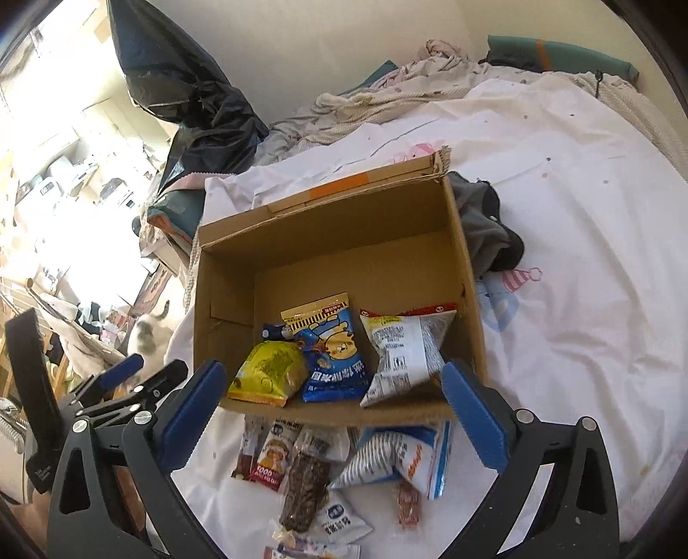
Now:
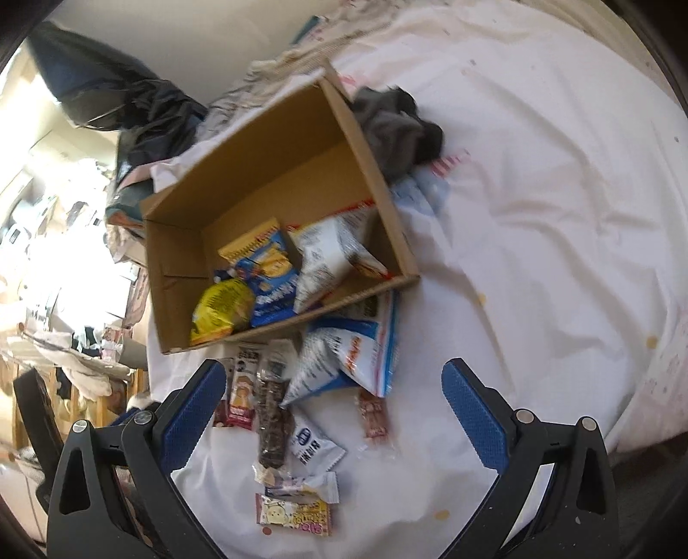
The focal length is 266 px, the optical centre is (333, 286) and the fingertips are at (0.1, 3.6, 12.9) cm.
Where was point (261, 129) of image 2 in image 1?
[360, 201]
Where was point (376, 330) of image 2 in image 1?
[434, 438]
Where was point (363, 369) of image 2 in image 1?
[422, 475]
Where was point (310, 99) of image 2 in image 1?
[424, 188]
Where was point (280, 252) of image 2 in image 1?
[346, 333]
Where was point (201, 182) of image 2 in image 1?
[275, 233]
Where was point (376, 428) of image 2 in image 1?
[410, 516]
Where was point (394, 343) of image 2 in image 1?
[447, 451]
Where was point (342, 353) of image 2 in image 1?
[407, 459]
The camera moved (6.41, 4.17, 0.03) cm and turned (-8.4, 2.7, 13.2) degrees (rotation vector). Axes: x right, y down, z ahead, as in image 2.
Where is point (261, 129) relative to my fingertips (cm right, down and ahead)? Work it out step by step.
In image 1: (360, 201)
Lens distortion: too large to triangulate
Depth ≈ 21.5 cm
Right of the camera ≈ -6.9 cm
Down from the camera ≈ -14.9 cm
Offset = (right, down, depth) − fingertips = (-6.9, -14.9, 21.5) − (0.1, 3.6, 12.9) = (-7.0, -18.5, 8.6) cm
Between the fingers? no
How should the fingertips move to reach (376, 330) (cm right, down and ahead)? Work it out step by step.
In image 1: (434, 438)
Lens distortion: too large to triangulate
Depth ≈ 19.2 cm
Right of the camera ≈ 3.2 cm
Down from the camera ≈ 3.3 cm
Offset = (right, down, depth) − fingertips = (3.2, 3.3, 19.2) − (0.1, 3.6, 12.9) = (3.1, -0.3, 6.3) cm
Between the fingers? no
